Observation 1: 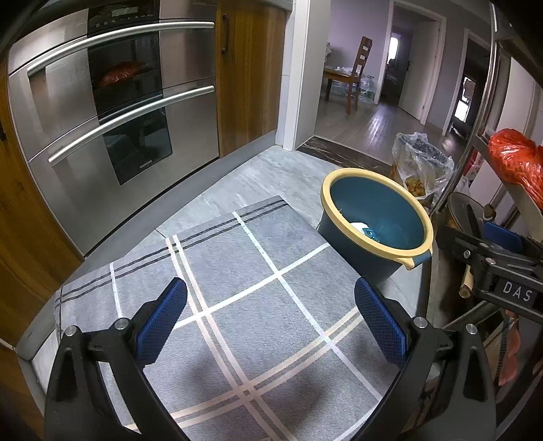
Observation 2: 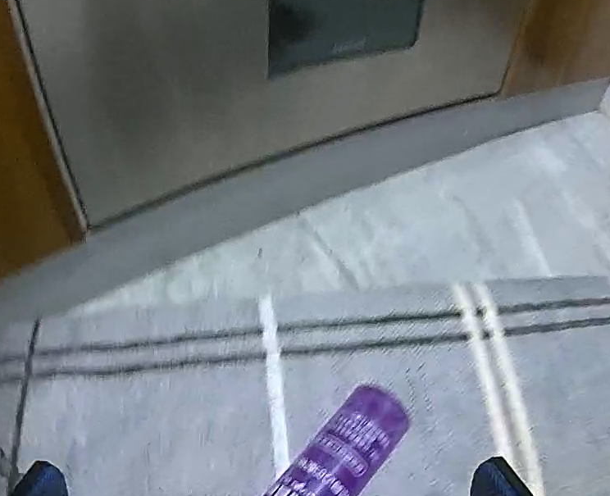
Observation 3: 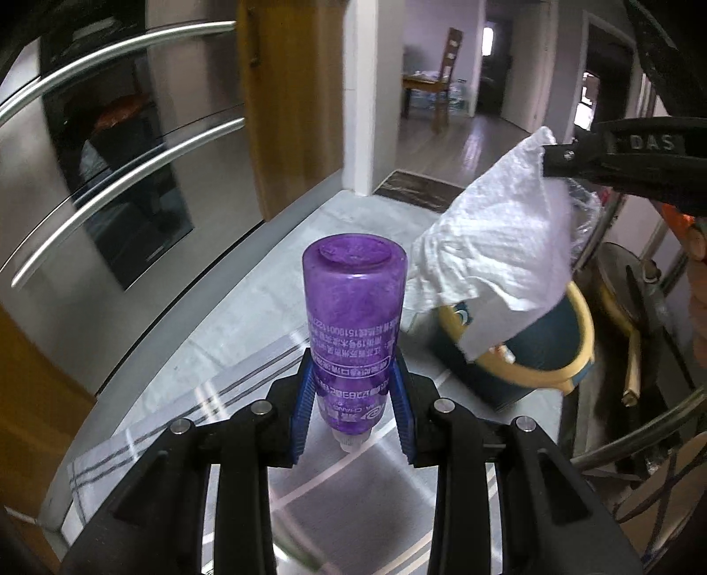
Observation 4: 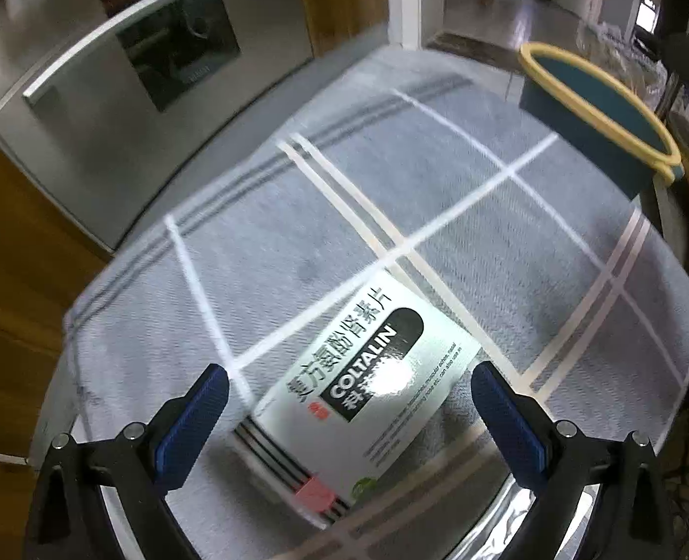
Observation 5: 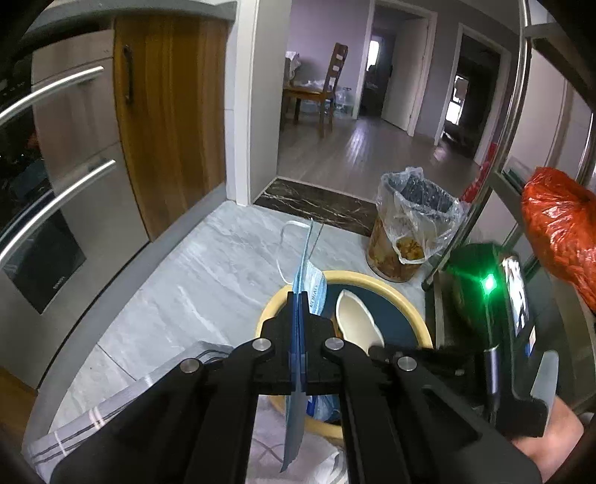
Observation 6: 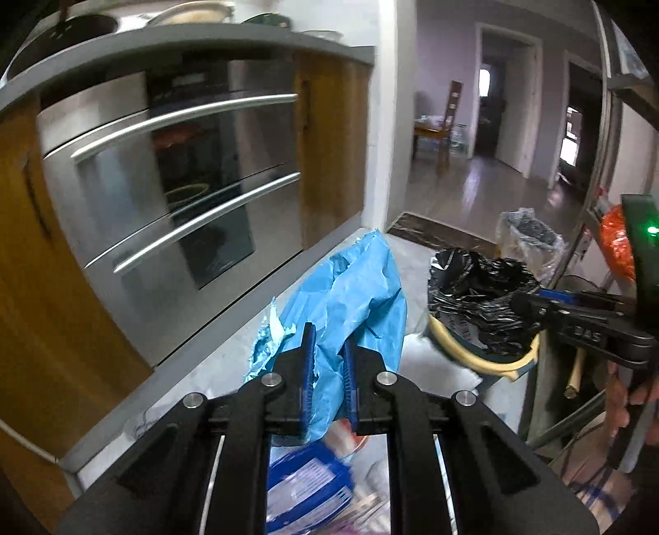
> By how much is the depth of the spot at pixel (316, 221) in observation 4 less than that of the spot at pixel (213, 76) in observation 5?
36.4 cm
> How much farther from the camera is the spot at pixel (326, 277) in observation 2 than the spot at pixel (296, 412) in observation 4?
44.8 cm
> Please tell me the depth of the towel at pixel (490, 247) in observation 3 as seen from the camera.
13.7 cm
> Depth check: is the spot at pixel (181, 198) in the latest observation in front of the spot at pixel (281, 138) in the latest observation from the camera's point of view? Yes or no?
Yes
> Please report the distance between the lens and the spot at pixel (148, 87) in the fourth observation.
30.5 cm
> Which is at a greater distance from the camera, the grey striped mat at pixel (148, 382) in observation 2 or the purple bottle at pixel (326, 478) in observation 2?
The grey striped mat
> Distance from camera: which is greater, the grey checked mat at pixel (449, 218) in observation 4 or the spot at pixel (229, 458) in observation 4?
The grey checked mat at pixel (449, 218) in observation 4
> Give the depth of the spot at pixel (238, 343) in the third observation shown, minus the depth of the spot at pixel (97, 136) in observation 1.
25.2 cm
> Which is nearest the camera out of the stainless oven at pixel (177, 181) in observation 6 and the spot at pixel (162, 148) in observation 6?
The spot at pixel (162, 148) in observation 6
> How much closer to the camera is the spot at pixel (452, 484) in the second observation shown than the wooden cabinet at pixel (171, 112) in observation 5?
26.7 cm
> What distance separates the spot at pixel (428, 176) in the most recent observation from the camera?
191.2 cm
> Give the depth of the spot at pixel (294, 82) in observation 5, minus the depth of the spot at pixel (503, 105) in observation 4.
233.9 cm
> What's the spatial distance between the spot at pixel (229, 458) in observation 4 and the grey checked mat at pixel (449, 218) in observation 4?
20.8 cm
